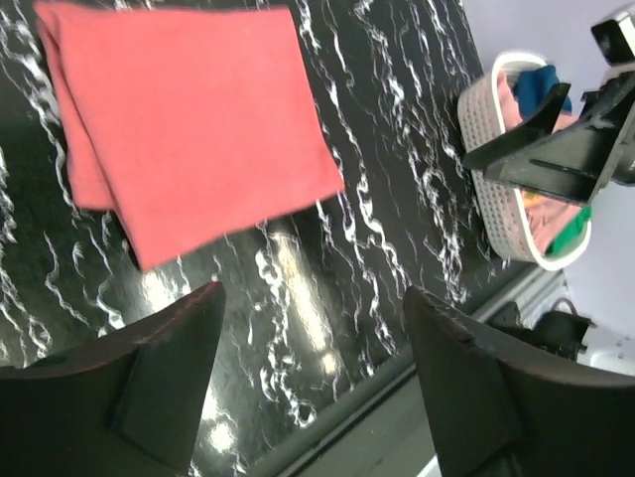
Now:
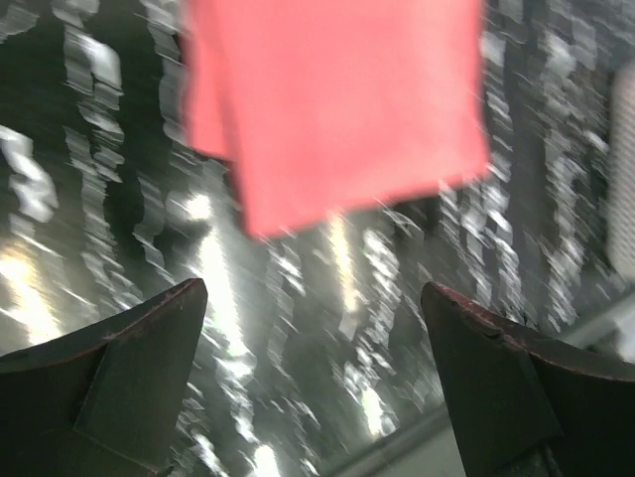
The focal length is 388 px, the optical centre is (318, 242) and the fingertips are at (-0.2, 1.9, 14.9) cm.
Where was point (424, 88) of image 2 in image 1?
[275, 134]
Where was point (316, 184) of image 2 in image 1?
[192, 219]
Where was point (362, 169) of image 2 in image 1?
[233, 202]
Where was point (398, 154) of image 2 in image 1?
[264, 186]
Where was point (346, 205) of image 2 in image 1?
[225, 232]
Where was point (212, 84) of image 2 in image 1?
[88, 154]
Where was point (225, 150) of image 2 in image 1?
[111, 203]
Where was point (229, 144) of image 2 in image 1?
[110, 198]
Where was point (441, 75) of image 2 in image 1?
[288, 122]
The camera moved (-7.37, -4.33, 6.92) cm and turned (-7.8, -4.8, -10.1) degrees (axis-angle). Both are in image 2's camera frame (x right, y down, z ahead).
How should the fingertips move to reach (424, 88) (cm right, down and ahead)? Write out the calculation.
Same point in image 1: (275, 134)
Lens distortion: small
Corrected for the turn = (275, 134) rotated by (7.8, 4.8, 10.1) degrees = (331, 72)
Disparity in x = 331 - 424 = -93 px
Pixels from centre = 331 - 318 = 13 px
Depth = (focal length * move right - pixels from centre * move ahead) / disparity = (388 * (-7.37) - 13 * 6.92) / (-93) = (-2859.56 - 89.96) / (-93) = -2949.52 / (-93) = 31.7 cm
Right of the camera = (x - centre x) * depth / focal length = (424 - 318) * 31.7 / 388 = 8.7 cm
Down from the camera = (y - centre y) * depth / focal length = (88 - 242) * 31.7 / 388 = -12.6 cm
From the fingertips = (right, down, depth) - fingertips = (8.7, -12.6, 31.7) - (-0.2, 1.9, 14.9) = (8.9, -14.5, 16.8) cm
Between the fingers? no
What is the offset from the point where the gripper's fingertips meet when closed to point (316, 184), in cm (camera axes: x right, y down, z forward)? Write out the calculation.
Same point in image 1: (192, 219)
Lens distortion: small
Corrected for the turn = (192, 219) rotated by (7.8, 4.8, 10.1) degrees = (235, 148)
Disparity in x = 235 - 316 = -81 px
Pixels from centre = 235 - 318 = -83 px
Depth = (focal length * move right - pixels from centre * move ahead) / disparity = (388 * (-7.37) - (-83) * 6.92) / (-81) = (-2859.56 - (-574.36)) / (-81) = -2285.2 / (-81) = 28.2 cm
Right of the camera = (x - centre x) * depth / focal length = (316 - 318) * 28.2 / 388 = -0.1 cm
Down from the camera = (y - centre y) * depth / focal length = (184 - 242) * 28.2 / 388 = -4.2 cm
From the fingertips = (right, down, depth) - fingertips = (-0.1, -4.2, 28.2) - (-0.2, 1.9, 14.9) = (0.1, -6.1, 13.3) cm
Between the fingers? no
